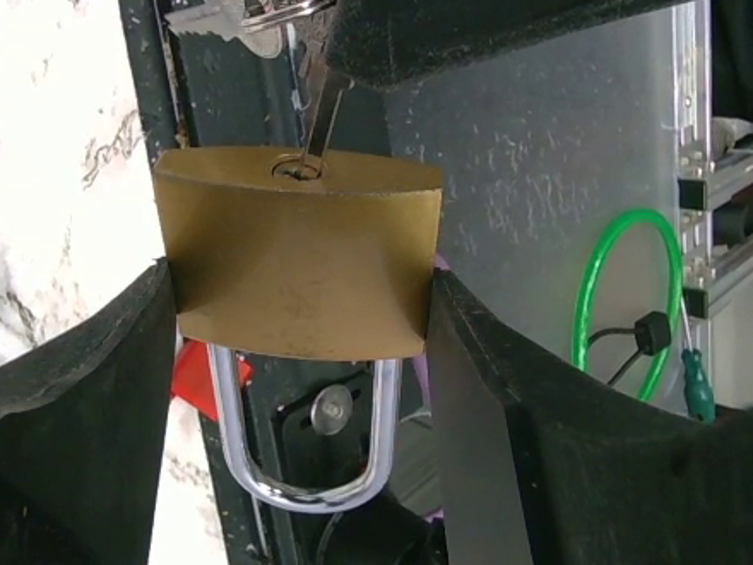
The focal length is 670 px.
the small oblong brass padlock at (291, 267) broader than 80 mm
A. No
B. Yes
A
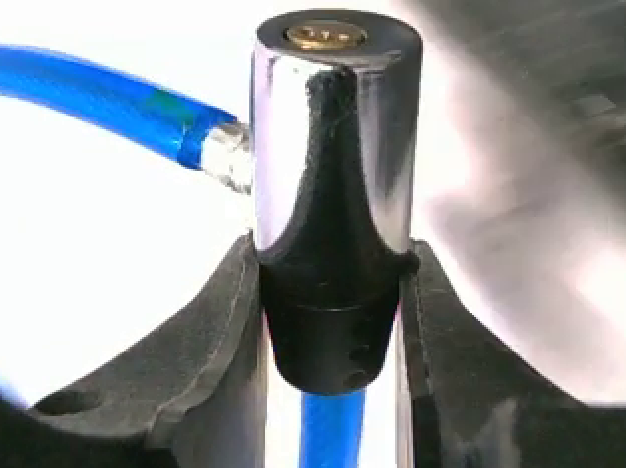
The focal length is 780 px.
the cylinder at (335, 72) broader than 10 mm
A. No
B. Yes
B
